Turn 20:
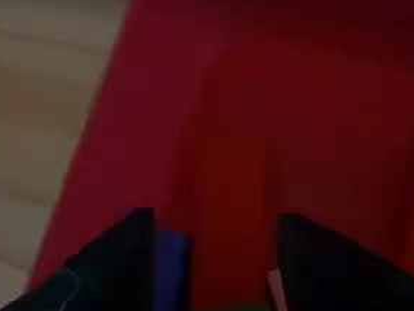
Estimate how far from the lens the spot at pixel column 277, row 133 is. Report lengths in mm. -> 180 mm.
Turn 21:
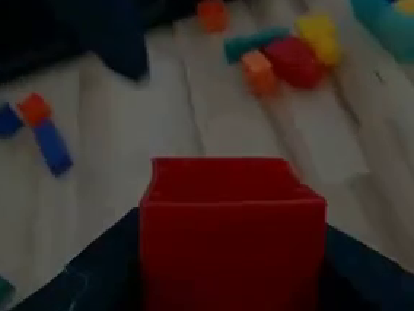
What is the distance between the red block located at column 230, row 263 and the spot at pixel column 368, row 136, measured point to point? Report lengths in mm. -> 379 mm.
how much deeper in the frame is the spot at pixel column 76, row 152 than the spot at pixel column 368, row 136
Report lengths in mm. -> 87 mm.
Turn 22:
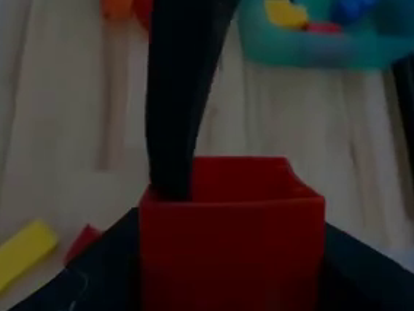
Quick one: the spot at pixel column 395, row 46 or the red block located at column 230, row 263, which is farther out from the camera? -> The spot at pixel column 395, row 46.
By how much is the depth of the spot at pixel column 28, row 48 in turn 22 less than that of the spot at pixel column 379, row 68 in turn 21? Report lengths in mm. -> 71 mm.
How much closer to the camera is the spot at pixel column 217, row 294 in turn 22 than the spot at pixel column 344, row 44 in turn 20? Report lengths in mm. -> 93 mm.
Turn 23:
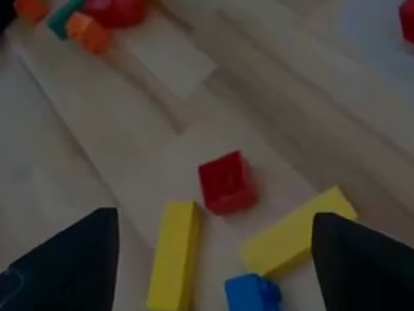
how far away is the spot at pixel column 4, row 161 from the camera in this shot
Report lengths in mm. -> 461 mm.
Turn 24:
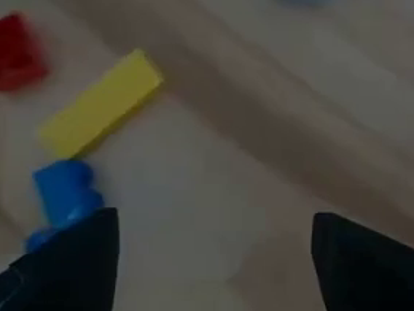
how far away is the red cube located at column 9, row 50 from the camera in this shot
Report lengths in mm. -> 242 mm.
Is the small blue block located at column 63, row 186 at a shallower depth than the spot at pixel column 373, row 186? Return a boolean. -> True
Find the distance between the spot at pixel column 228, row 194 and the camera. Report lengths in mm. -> 264 mm.
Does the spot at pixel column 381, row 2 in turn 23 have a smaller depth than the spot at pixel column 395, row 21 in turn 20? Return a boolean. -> False
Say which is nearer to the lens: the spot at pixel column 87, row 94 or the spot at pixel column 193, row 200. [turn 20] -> The spot at pixel column 193, row 200.
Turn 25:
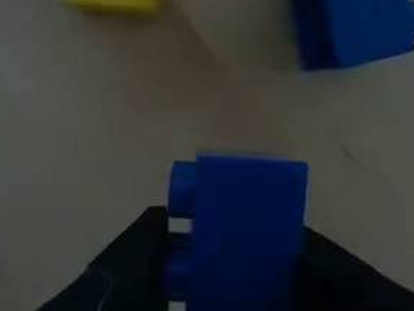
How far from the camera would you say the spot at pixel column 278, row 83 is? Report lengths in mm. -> 147 mm.
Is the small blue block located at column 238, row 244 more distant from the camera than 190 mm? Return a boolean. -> False
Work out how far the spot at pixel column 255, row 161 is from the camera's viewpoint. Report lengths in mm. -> 82 mm.
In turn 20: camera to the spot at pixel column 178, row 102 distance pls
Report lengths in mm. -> 174 mm.
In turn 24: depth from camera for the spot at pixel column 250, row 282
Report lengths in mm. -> 261 mm.
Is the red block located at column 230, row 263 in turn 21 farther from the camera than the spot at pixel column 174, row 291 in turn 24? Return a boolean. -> False
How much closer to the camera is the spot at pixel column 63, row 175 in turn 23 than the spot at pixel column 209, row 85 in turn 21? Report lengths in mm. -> 110 mm.
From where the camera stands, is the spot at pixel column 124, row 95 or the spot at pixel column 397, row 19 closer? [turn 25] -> The spot at pixel column 397, row 19.
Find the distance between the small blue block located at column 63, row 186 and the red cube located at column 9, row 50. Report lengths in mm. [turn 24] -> 79 mm.
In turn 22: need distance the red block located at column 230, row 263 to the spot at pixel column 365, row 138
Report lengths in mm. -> 436 mm.
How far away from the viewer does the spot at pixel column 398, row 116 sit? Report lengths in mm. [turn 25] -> 151 mm.
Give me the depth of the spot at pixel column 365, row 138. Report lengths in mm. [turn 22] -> 487 mm.
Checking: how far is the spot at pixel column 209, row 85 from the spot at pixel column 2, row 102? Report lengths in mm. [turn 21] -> 291 mm.
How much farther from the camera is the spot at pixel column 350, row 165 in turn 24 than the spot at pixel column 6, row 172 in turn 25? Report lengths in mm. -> 119 mm.
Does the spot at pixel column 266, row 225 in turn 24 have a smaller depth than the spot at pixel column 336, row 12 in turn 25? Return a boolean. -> False
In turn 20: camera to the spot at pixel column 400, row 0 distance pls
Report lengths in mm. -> 148 mm.
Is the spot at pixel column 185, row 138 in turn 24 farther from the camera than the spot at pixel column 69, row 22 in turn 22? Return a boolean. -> False
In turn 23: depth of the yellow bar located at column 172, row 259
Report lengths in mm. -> 313 mm.
